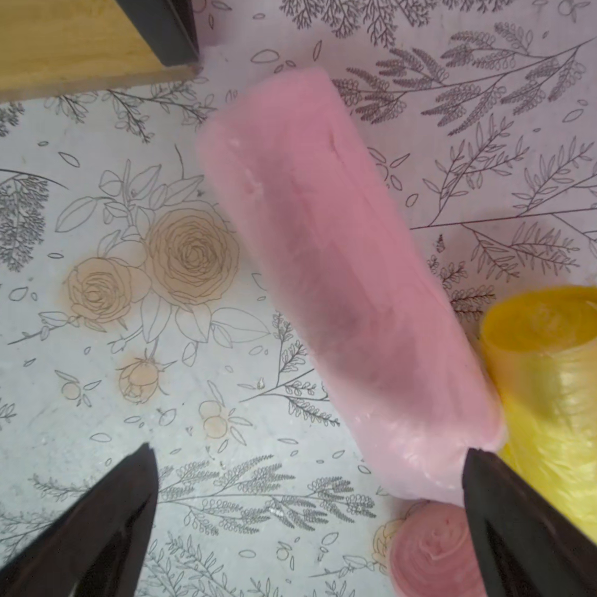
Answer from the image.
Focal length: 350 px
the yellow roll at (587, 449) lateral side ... right
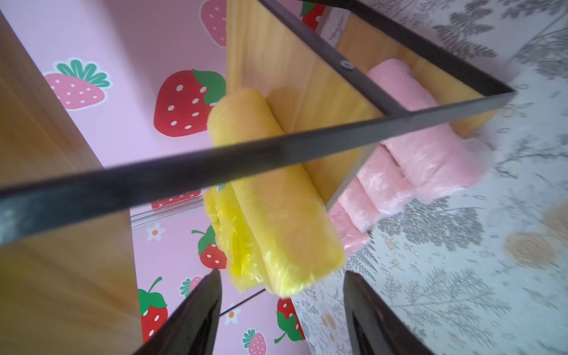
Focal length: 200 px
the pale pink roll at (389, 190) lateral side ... right
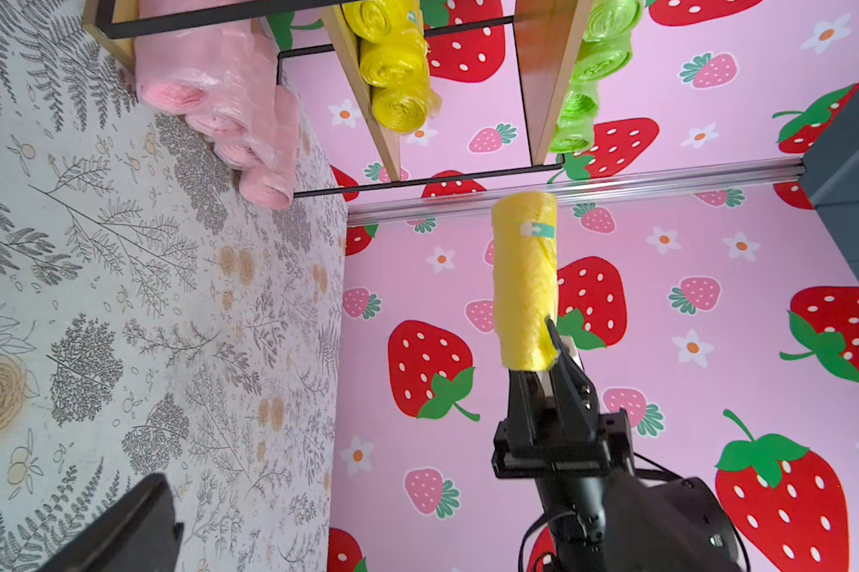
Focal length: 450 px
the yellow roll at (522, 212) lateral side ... right
